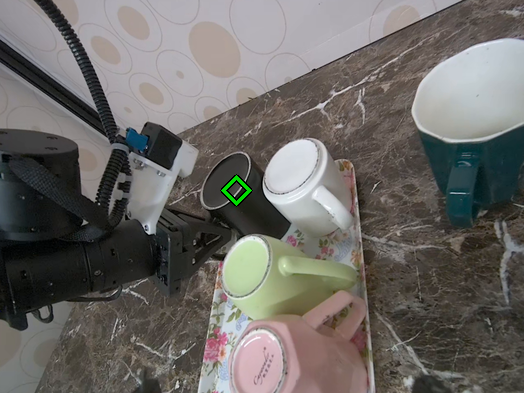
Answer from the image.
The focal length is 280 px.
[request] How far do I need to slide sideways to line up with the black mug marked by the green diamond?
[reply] Left: 6.1 cm
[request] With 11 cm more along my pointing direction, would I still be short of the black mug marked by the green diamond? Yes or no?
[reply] Yes
